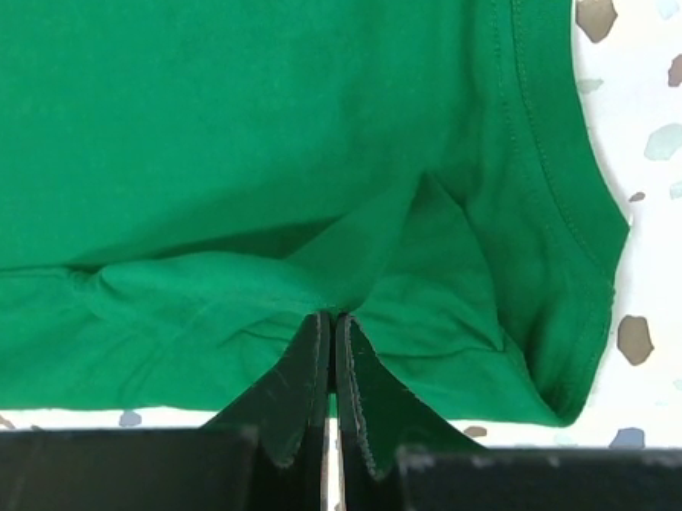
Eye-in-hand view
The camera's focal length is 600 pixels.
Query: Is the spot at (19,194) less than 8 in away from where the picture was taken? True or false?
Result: False.
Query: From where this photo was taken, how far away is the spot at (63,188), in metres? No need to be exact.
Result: Roughly 0.30 m.
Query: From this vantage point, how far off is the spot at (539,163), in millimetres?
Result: Maybe 214 mm.
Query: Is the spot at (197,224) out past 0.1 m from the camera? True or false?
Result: True.
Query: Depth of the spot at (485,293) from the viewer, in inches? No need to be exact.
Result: 9 in.
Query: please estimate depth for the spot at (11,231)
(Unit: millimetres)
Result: Close to 320 mm.
